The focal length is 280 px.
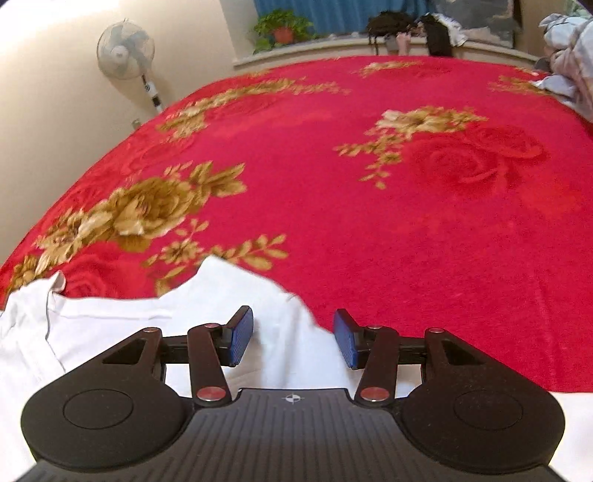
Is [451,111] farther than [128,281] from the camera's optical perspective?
Yes

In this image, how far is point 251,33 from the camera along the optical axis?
157.5 centimetres

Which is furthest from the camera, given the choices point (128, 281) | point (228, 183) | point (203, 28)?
point (203, 28)

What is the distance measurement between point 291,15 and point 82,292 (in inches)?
82.69

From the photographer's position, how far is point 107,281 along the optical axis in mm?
254

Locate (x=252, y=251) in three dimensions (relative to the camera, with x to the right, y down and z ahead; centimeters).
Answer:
(-3.6, 0.3, 23.9)

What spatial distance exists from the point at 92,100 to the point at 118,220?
167.6 centimetres

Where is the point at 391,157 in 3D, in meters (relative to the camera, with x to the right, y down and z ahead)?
(0.120, -0.110, 0.312)

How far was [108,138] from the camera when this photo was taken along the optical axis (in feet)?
4.794

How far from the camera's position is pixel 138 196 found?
385 millimetres

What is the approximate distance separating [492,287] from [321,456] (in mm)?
187

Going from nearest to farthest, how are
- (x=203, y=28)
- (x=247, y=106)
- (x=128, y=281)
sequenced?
(x=128, y=281) → (x=247, y=106) → (x=203, y=28)

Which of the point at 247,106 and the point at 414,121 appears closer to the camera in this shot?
the point at 414,121

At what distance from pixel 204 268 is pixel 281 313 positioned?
0.308ft

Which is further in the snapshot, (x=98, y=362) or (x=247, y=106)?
(x=247, y=106)

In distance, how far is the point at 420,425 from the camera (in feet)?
0.146

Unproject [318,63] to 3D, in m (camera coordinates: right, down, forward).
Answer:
(0.099, -0.752, 0.950)

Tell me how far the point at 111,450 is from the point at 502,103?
2.405 feet

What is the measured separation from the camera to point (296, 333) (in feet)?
0.484

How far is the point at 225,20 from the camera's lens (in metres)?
1.278

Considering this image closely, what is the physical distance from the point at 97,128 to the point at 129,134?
27.6 centimetres

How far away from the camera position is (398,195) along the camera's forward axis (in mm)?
257

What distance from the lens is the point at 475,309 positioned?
6.15 inches
